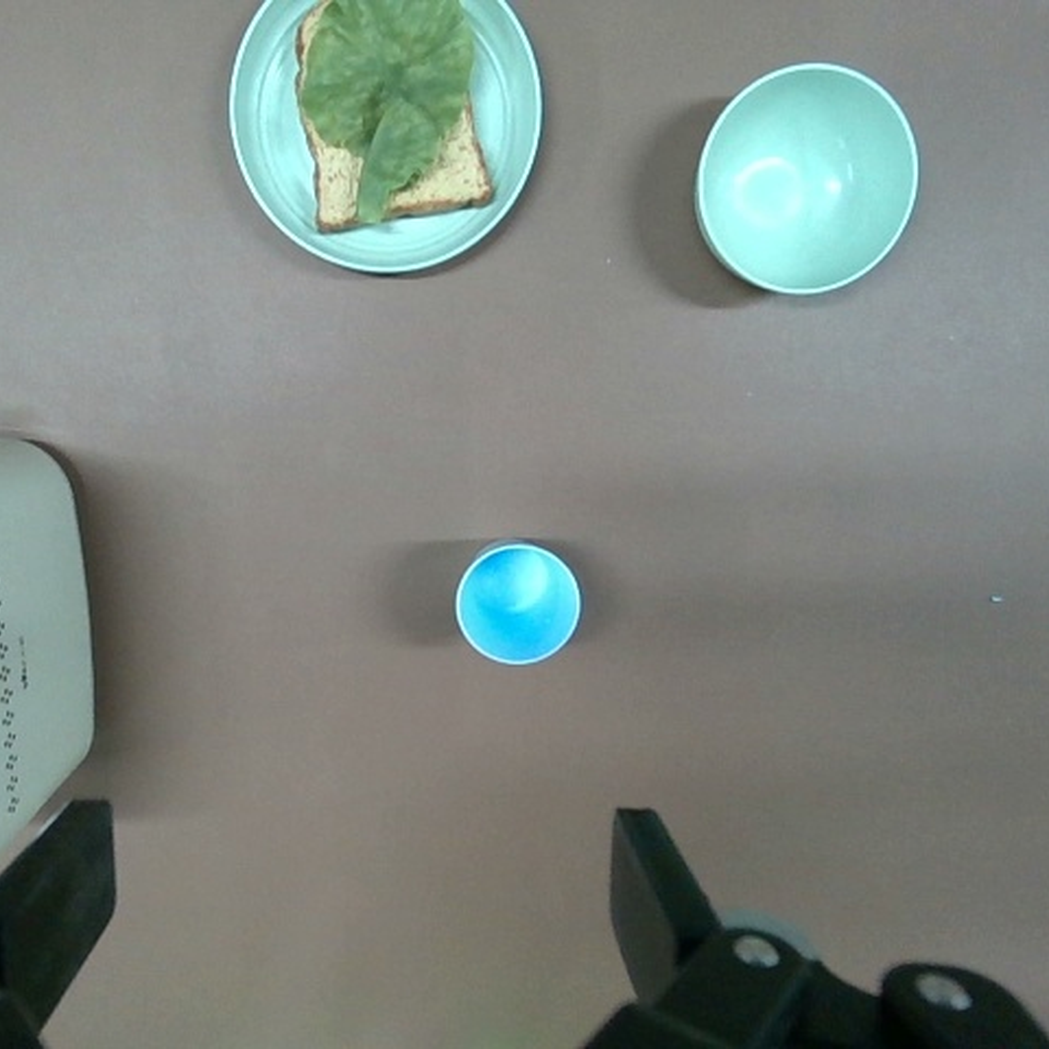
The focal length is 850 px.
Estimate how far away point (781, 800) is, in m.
0.642
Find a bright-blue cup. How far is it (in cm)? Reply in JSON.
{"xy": [521, 595], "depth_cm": 60.1}
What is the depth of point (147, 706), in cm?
62.8
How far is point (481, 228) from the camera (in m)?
0.555
